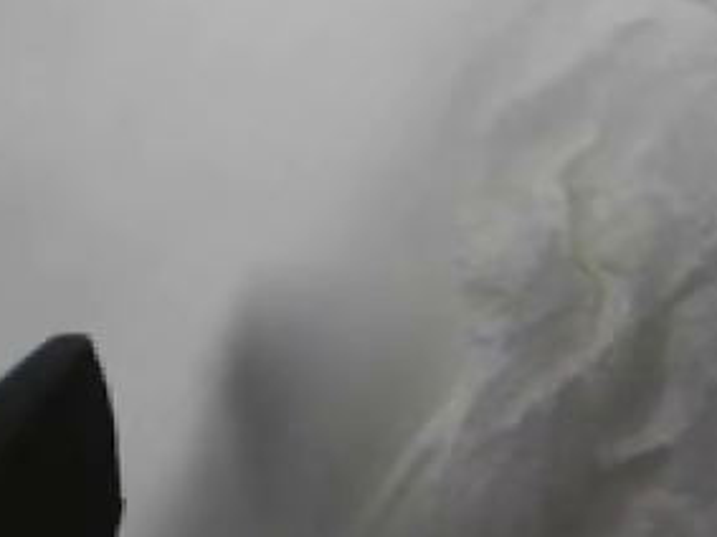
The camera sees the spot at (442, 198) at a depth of 14 cm.
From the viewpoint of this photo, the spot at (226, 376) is 15 cm away.
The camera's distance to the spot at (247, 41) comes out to 14 cm.
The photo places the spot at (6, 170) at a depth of 15 cm.
